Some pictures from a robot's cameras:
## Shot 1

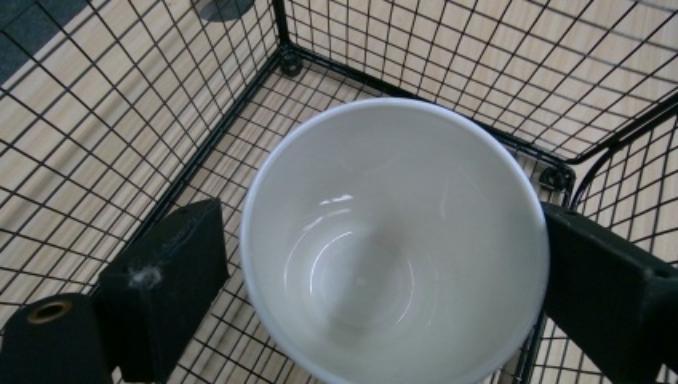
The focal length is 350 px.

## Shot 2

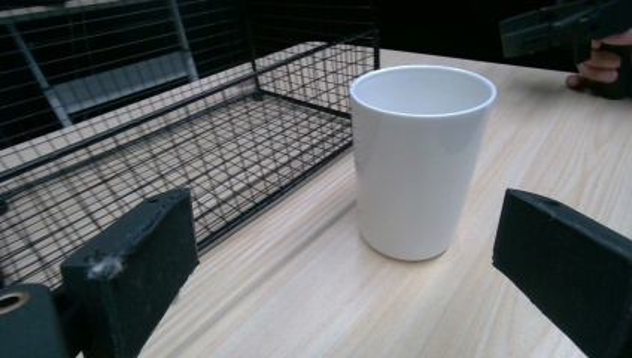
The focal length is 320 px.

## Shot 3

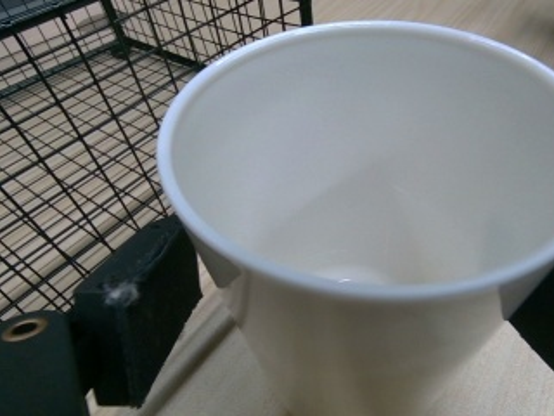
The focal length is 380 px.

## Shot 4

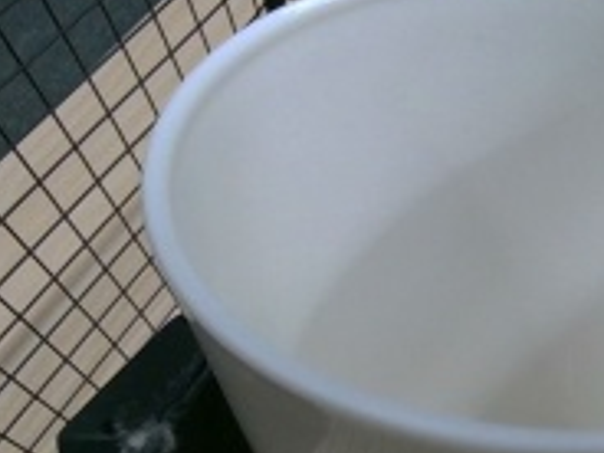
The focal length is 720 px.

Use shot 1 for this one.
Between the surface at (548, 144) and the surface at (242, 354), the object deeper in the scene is the surface at (548, 144).
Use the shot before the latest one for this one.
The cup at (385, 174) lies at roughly 3.9 inches from the camera.
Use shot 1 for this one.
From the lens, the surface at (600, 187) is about 8.2 inches away.
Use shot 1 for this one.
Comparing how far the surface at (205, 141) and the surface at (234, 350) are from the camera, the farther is the surface at (205, 141).
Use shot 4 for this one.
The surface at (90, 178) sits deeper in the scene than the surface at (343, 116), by 10.8 inches.
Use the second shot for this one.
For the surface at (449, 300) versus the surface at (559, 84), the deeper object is the surface at (559, 84).
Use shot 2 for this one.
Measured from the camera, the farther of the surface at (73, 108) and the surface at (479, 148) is the surface at (73, 108).
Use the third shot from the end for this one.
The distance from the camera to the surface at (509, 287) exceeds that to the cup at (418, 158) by 1.1 inches.
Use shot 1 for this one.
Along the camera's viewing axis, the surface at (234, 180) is 8.0 inches out.
